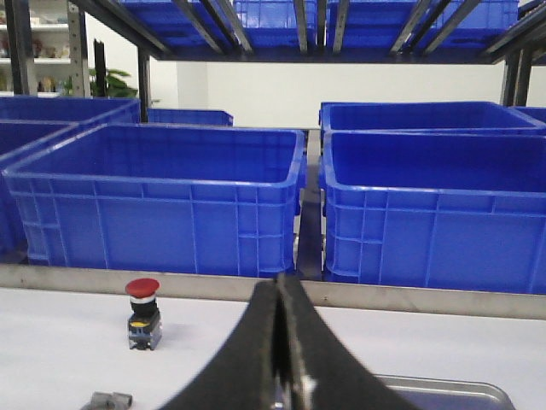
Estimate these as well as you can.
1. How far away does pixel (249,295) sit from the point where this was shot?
60.9 cm.
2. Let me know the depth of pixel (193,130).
85.1 cm.
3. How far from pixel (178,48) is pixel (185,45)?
5.1 cm.
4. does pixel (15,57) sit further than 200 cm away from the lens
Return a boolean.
False
